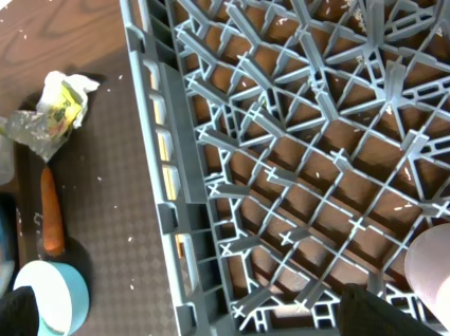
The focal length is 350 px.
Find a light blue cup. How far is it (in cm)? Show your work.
Position in the image: (55, 281)
Opposite edges: (40, 261), (69, 334)
Span in pixels = sqrt((69 - 40)^2 + (334 - 261)^2) = 79 px
Actual span: about 10.5 cm
Distance = focal length * actual span / span in pixels = 350 * 10.5 / 79 = 46.5 cm
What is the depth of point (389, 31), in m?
0.32
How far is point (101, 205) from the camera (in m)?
0.49
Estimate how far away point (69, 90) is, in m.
0.49
